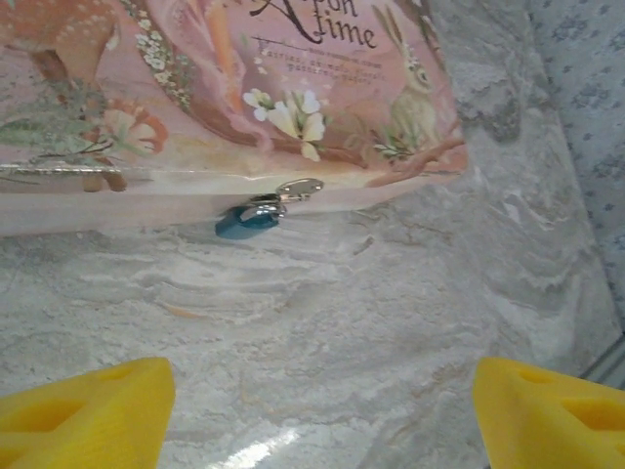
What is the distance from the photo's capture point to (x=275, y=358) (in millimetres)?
219

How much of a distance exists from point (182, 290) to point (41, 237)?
0.066m

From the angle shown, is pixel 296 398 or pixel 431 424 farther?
pixel 431 424

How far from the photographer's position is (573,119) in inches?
24.22

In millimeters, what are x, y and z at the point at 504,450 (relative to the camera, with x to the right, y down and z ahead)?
(39, 45, 79)

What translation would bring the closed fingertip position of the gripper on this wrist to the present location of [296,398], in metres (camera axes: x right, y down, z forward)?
(-0.013, 0.060, 0.129)

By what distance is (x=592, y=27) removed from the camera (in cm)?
58.5

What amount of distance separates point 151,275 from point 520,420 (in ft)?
0.553

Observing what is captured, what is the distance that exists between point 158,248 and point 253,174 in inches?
3.40

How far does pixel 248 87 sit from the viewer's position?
0.471 ft

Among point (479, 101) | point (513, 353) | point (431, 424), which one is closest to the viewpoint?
point (431, 424)

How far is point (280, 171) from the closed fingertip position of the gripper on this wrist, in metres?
0.079

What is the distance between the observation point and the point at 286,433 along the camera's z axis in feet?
0.701

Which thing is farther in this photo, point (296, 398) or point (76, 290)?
point (296, 398)

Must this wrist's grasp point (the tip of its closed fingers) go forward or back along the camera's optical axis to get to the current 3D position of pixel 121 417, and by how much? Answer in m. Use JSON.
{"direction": "back", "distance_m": 0.021}

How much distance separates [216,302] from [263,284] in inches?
1.19

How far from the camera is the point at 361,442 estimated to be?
242mm

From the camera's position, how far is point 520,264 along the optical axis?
1.355 ft

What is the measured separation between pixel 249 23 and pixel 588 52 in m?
0.661

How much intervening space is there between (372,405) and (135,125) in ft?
0.726

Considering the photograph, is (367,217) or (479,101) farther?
(479,101)

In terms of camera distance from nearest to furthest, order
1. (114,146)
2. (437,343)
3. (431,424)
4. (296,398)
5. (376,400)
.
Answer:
(114,146) → (296,398) → (376,400) → (431,424) → (437,343)

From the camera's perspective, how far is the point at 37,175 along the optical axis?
98mm

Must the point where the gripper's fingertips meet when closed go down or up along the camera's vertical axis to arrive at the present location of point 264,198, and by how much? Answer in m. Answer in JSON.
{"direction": "up", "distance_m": 0.051}

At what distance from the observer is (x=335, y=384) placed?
239 mm

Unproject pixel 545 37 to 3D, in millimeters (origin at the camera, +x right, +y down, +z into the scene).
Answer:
(382, -331, 634)

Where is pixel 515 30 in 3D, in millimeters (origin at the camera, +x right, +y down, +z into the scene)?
(286, -295, 547)
